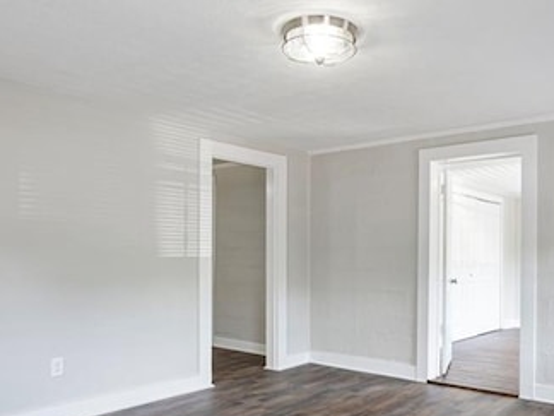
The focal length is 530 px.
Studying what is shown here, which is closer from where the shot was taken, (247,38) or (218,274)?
(247,38)

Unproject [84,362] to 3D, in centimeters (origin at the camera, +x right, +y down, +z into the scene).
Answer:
(-142, 116, 407)

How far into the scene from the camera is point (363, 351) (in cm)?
538

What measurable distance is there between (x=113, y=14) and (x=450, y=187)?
362 cm

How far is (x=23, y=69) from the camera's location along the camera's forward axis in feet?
11.8

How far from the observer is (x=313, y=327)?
19.1ft

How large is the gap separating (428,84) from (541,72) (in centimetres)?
71

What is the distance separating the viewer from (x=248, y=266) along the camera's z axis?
6719mm

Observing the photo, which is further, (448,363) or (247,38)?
(448,363)

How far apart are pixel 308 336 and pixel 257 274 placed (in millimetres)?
1142

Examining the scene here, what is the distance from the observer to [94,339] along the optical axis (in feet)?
13.6

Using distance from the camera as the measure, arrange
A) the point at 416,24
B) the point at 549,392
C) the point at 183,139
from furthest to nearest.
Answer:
the point at 183,139 > the point at 549,392 > the point at 416,24

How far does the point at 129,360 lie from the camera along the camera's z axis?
4340 millimetres

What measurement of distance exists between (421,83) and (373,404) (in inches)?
99.4

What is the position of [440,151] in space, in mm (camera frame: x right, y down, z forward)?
(1555, -530, 4914)

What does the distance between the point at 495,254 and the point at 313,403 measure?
5.25 m

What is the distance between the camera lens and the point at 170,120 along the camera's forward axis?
471cm

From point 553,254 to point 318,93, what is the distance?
231cm

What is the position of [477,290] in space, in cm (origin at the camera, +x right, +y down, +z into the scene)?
(305, 124, 764)

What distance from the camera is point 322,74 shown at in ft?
11.4

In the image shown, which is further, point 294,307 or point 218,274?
point 218,274

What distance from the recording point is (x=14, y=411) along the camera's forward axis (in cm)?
369

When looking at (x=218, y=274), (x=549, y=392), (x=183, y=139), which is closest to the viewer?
(x=549, y=392)
